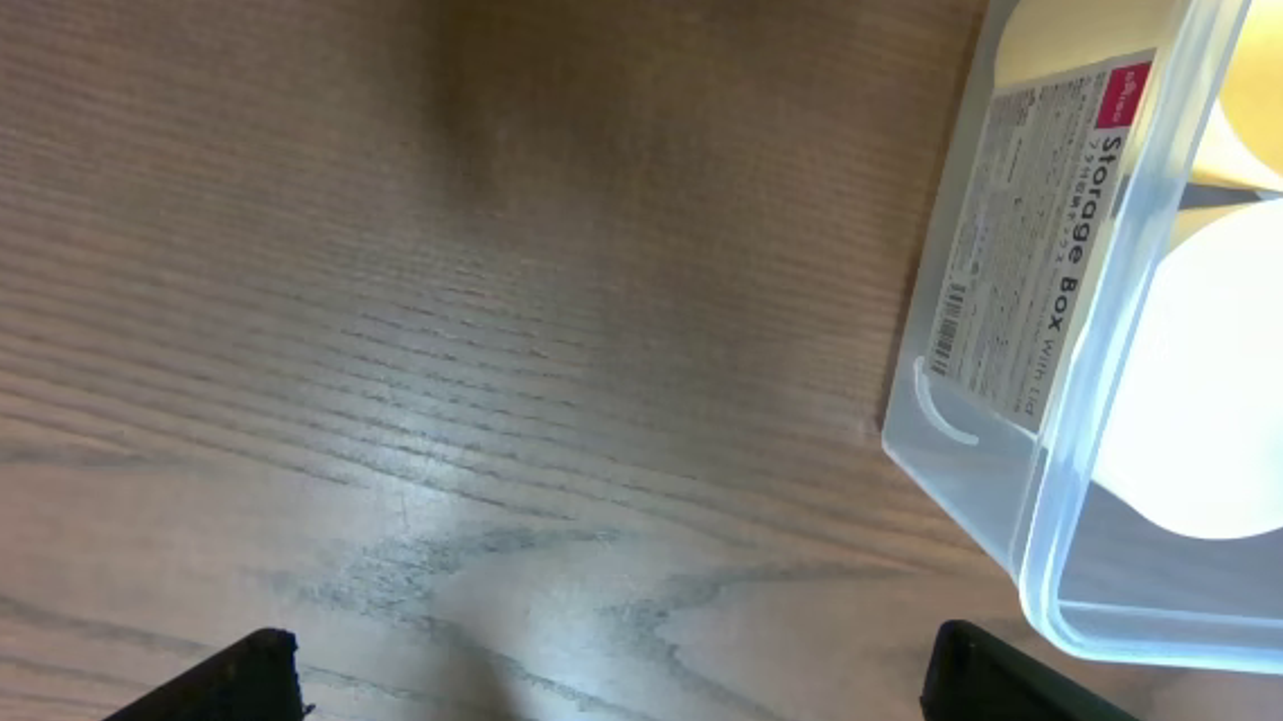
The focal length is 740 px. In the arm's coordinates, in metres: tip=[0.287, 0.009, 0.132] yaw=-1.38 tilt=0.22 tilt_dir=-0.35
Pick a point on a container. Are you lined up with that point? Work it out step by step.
Container: pixel (1092, 88)
Going straight down, the gripper lands at: (543, 391)
Error right in the image ≈ 0.116 m
Error up in the image ≈ 0.084 m
Image right, in the arm's axes = (cos(yaw), sin(yaw)) = (cos(-1.38), sin(-1.38)) = (0.190, -0.982)
Image up, in the arm's axes = (-sin(yaw), cos(yaw)) = (0.982, 0.190)
Move = error right × image right + error up × image up = 0.116 × (0.190, -0.982) + 0.084 × (0.982, 0.190) = (0.105, -0.098) m
Target = tip + move = (0.287, 0.009) + (0.105, -0.098) = (0.392, -0.089) m
Distance to move = √(0.105² + (-0.098)²) = 0.144 m
Lined up (within 0.02 m)? 0.144 ≥ 0.02, so no
